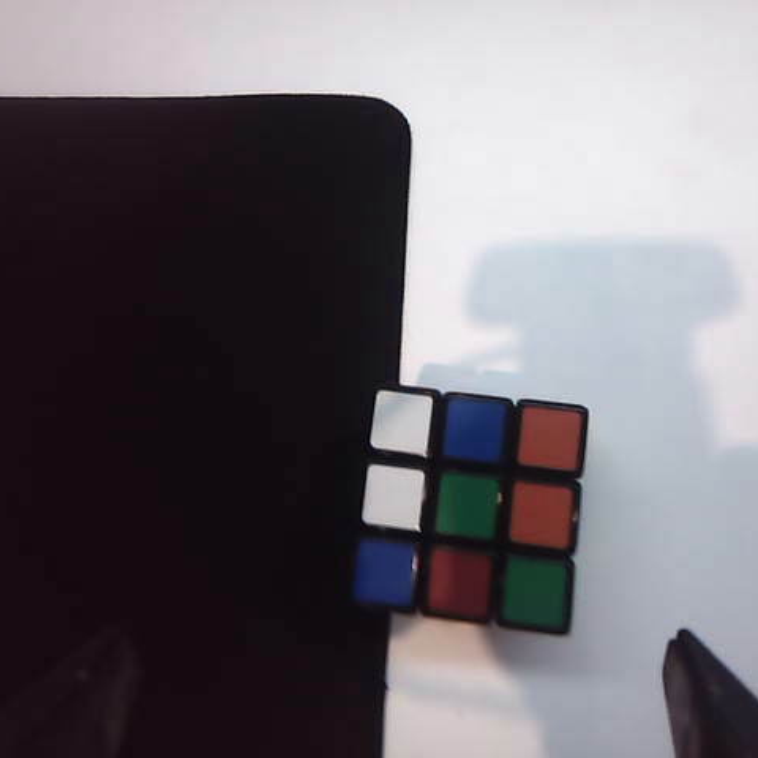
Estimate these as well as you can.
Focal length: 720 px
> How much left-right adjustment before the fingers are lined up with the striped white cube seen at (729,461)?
I don't see any striped white cube in this image.
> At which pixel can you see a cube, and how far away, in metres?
(471,507), 0.181 m
